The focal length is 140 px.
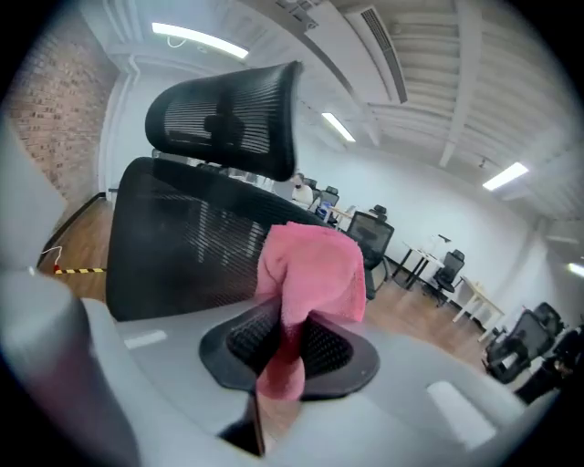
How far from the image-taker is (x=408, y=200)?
107.30 inches

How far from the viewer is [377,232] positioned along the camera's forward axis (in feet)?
4.54

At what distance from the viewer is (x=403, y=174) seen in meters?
2.74

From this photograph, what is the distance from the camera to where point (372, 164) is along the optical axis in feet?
10.88

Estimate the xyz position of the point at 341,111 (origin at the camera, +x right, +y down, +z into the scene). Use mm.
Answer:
(1115, -2682, 2431)

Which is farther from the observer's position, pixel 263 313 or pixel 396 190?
pixel 396 190

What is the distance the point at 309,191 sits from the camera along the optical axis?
205.3 centimetres

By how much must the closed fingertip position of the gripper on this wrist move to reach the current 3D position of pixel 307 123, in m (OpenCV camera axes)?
(0.376, -2.710, 2.795)

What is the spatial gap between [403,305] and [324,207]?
2511 mm

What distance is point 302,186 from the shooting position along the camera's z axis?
79.78 inches

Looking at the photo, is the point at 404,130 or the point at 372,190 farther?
the point at 372,190

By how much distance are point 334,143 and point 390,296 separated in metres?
4.24

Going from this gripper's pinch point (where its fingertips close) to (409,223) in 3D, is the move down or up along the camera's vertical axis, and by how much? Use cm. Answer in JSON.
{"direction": "up", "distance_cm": 24.0}

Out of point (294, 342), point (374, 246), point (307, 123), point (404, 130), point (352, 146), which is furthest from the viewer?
point (352, 146)

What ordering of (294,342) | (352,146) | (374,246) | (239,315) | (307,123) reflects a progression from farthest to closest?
1. (352,146)
2. (307,123)
3. (374,246)
4. (294,342)
5. (239,315)

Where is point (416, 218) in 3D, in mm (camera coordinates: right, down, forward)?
(2930, -290, 2594)

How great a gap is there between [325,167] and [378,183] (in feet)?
6.17

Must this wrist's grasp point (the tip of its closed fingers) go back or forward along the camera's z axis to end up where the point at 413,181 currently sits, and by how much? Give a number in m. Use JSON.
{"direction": "forward", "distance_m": 2.474}

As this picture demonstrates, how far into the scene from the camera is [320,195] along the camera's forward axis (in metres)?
2.52

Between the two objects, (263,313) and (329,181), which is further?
(329,181)

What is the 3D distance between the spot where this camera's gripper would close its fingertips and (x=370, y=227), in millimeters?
1594

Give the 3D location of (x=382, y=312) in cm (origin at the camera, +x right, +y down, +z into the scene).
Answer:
(119.6, 108.0, 147.1)

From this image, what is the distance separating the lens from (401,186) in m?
2.81

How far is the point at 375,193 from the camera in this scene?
333.8 cm

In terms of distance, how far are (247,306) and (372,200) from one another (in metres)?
4.10

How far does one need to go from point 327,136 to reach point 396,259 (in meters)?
3.85

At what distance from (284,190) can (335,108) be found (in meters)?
2.52
